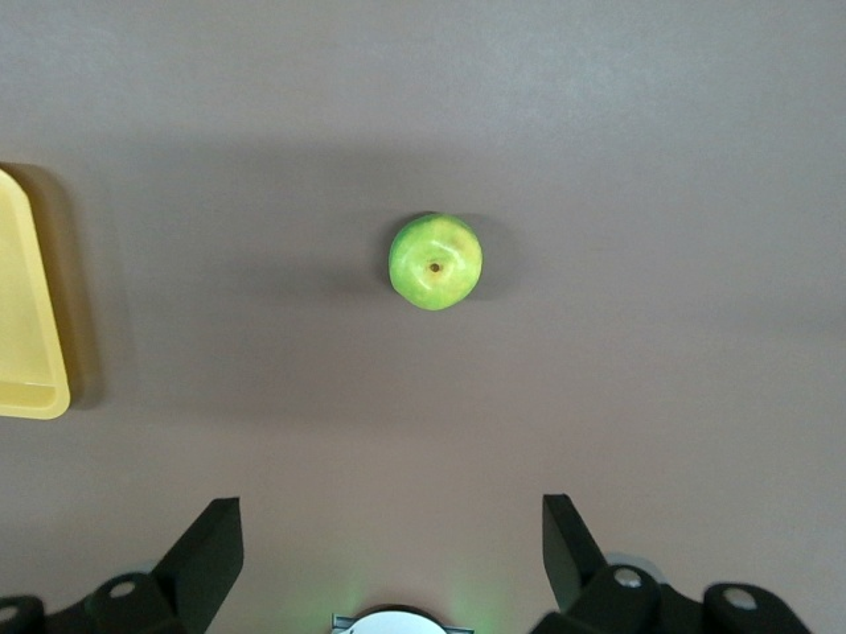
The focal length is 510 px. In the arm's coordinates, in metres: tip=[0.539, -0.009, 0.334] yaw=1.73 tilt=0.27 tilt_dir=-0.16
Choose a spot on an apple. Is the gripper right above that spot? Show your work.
Apple: at (436, 251)
Where the gripper would land: (437, 270)
Error right in the image ≈ -0.001 m
Error up in the image ≈ 0.015 m
Image right, in the arm's axes = (cos(yaw), sin(yaw)) = (cos(1.73), sin(1.73)) = (-0.159, 0.987)
Image up, in the arm's axes = (-sin(yaw), cos(yaw)) = (-0.987, -0.159)
Move = error right × image right + error up × image up = -0.001 × (-0.159, 0.987) + 0.015 × (-0.987, -0.159) = (-0.015, -0.003) m
Goal = tip + move = (0.539, -0.009) + (-0.015, -0.003) = (0.524, -0.012) m
Distance to move = √((-0.015)² + (-0.003)²) = 0.015 m
Lined up (within 0.02 m)? 0.015 < 0.02, so yes
